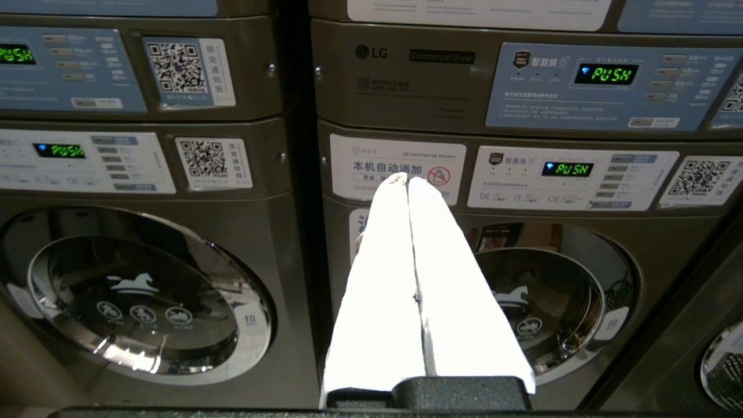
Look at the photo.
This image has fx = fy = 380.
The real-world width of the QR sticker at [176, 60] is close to 2.5 inches.
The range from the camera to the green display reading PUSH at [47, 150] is 22.6 inches.
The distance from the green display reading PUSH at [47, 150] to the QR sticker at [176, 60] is 10.6 inches.
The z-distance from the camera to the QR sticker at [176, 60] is 19.2 inches.
